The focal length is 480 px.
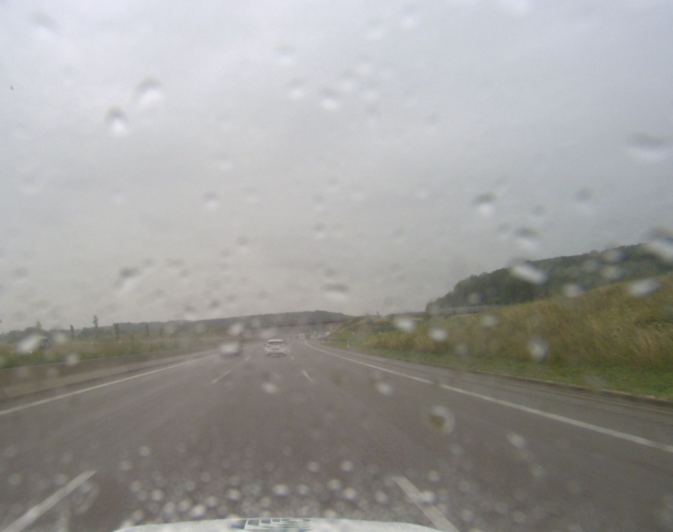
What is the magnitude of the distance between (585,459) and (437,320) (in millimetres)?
44003

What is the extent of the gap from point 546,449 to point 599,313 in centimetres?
1824

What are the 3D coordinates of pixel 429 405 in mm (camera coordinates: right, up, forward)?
(1984, -3025, 10630)

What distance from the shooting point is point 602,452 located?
644cm

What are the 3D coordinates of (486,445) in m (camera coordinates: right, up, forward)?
(2.03, -2.47, 6.76)

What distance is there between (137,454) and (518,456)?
4843mm

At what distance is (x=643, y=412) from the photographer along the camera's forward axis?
11.1 metres

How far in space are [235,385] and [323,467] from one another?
9975 mm

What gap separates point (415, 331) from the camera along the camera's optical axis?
1721 inches

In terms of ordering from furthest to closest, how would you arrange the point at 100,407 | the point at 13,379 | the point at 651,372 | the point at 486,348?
the point at 486,348 → the point at 651,372 → the point at 13,379 → the point at 100,407

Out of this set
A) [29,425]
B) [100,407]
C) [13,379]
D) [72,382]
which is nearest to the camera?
[29,425]

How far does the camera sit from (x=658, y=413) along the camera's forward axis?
11071 mm

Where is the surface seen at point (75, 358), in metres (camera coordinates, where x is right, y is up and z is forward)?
(-10.03, -3.40, 16.88)

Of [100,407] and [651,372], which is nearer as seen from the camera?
[100,407]

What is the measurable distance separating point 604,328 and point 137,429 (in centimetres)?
1854

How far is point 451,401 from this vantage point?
36.9 ft

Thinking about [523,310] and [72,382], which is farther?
[523,310]

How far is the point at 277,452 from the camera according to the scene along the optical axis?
6.02 metres

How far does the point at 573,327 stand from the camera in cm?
2267

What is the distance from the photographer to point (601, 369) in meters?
18.0

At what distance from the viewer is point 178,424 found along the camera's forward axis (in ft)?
25.9

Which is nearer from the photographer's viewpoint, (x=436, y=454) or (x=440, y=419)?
(x=436, y=454)

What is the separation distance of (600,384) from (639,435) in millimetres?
7300
